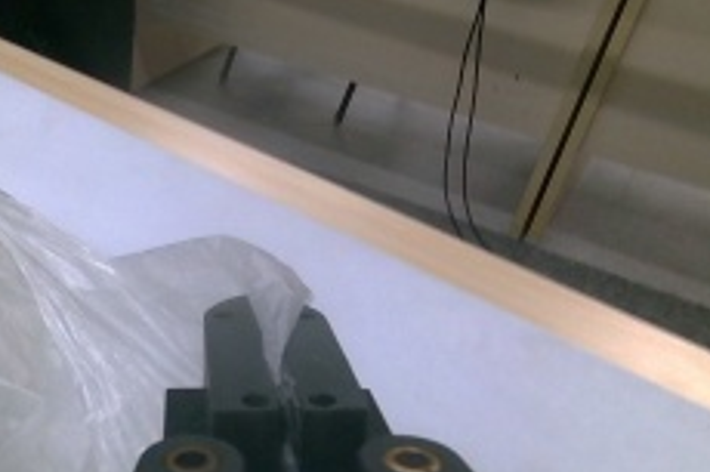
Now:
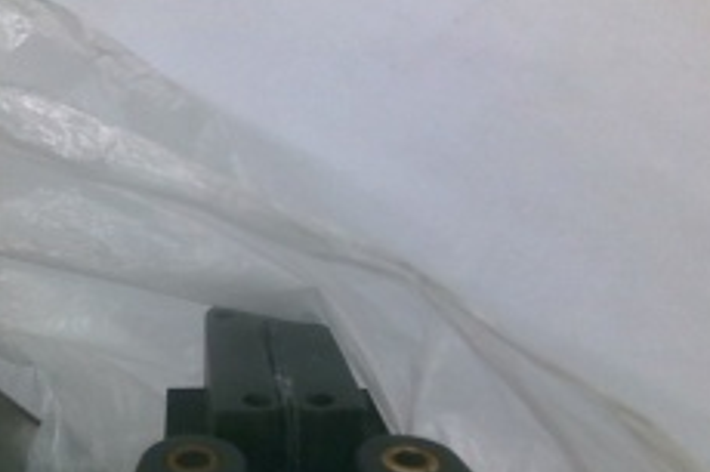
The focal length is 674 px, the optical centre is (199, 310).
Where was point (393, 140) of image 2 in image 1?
hidden
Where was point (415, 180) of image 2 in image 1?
hidden
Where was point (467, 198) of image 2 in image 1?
hidden
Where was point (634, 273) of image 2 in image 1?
hidden
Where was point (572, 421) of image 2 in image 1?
out of view
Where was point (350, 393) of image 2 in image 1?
on the gripper
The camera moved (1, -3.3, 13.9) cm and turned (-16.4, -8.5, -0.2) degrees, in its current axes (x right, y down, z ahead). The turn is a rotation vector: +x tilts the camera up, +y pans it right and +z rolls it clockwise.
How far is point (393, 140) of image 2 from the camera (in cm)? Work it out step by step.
Same point in image 1: hidden, so can't triangulate
Depth by eye ~ 19.2 cm
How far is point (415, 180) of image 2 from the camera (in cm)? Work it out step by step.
Same point in image 1: hidden, so can't triangulate
Depth by eye ~ 18.4 cm
